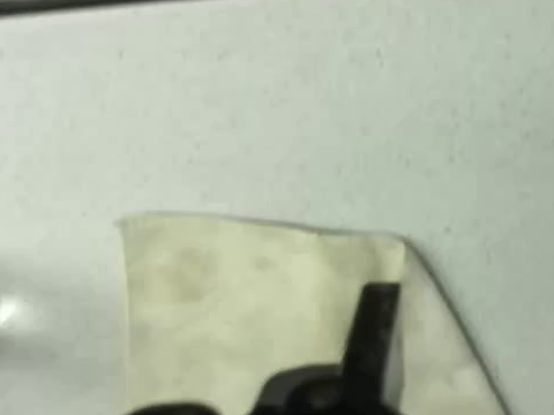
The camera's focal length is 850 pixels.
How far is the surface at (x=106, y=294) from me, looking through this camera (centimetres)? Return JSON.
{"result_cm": 54.8}
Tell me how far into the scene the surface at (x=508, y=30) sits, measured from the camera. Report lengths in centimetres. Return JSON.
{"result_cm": 43.6}
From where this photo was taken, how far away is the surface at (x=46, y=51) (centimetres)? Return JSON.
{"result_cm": 50.2}
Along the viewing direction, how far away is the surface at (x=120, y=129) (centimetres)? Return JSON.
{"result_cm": 50.8}
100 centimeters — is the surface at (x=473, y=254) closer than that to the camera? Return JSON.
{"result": true}
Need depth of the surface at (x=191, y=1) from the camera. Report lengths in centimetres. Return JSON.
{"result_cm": 47.5}
